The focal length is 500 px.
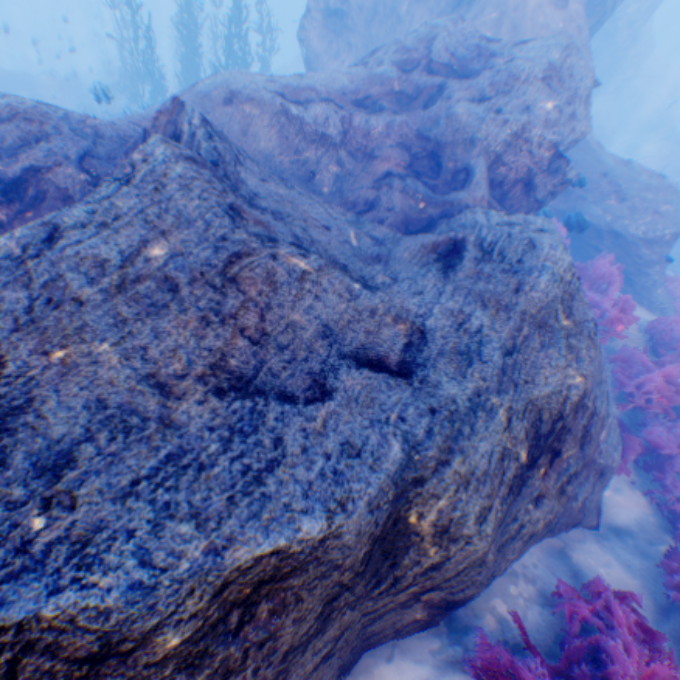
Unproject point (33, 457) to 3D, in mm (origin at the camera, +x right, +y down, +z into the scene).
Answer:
(-1615, 619, 2527)

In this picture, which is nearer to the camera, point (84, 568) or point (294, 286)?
point (84, 568)

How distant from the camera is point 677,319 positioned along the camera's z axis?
9.93 m

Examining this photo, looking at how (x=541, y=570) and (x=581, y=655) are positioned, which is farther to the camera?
(x=541, y=570)

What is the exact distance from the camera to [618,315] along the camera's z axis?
9677mm

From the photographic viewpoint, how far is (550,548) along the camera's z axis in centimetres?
562

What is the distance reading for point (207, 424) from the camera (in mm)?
2918

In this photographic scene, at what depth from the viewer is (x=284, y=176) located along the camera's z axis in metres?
8.36

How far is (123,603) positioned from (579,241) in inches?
551

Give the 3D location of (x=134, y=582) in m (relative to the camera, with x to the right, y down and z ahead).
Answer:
(-0.91, 1.07, 2.11)

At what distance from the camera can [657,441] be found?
7838 mm

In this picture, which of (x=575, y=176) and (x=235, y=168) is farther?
(x=575, y=176)

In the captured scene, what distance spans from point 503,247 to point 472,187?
11.5 ft

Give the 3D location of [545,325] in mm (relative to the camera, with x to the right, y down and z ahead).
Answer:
(1809, -121, 4478)

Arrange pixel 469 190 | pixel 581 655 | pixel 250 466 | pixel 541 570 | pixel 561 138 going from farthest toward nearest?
pixel 561 138 > pixel 469 190 > pixel 541 570 > pixel 581 655 > pixel 250 466

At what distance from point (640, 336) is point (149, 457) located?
10.3 metres

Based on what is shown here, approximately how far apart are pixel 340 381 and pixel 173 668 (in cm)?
189

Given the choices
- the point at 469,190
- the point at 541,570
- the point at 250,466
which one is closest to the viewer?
the point at 250,466

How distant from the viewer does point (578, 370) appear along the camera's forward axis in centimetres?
452

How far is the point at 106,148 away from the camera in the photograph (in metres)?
6.94

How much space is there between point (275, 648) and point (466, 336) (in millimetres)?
2602

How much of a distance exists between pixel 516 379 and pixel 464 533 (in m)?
1.33

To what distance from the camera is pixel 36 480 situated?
242 cm
